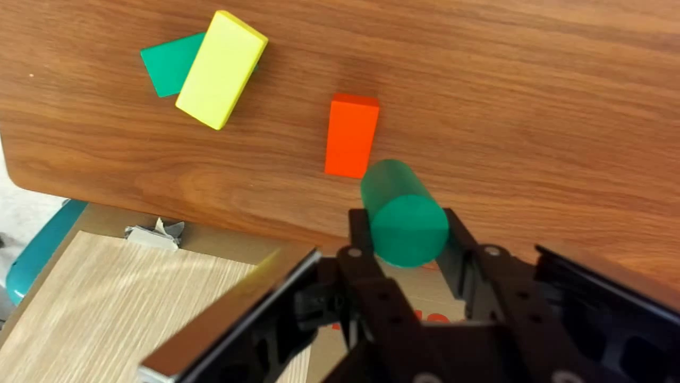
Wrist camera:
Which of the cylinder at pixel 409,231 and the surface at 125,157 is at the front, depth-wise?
the cylinder at pixel 409,231
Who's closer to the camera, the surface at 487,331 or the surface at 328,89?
the surface at 487,331
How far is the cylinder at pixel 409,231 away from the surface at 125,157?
approximately 243 mm
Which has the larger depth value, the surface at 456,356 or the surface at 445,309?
the surface at 445,309
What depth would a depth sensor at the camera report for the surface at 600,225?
approximately 286 mm
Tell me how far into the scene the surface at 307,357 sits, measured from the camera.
approximately 288 mm
